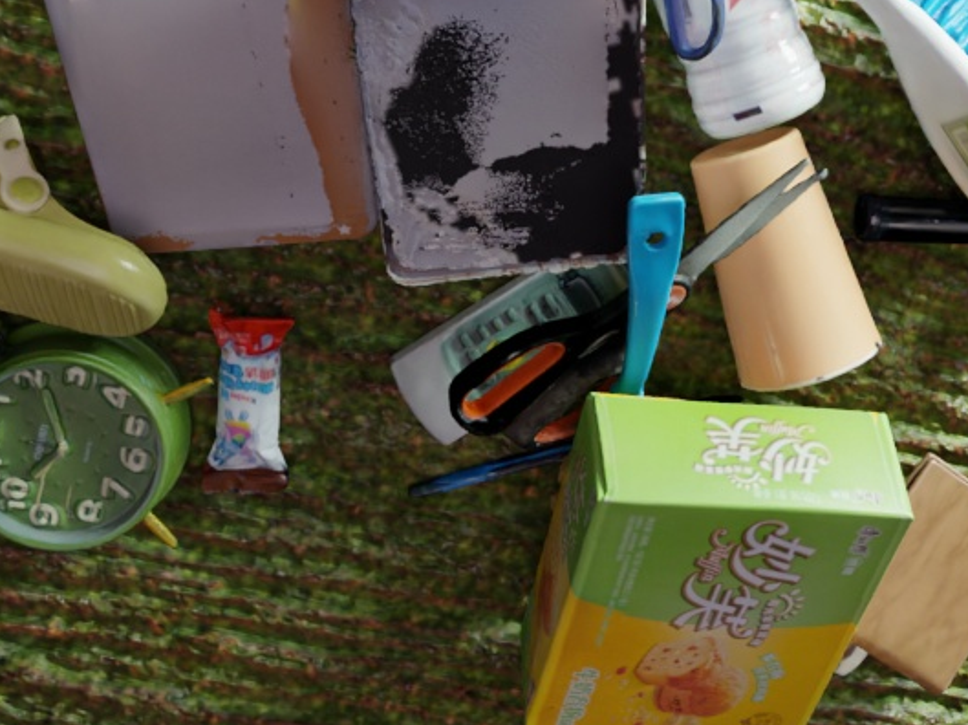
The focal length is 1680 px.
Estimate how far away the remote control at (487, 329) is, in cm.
88.4
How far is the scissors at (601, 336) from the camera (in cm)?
83.0
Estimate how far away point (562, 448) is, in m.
0.905
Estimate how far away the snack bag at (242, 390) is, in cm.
86.3
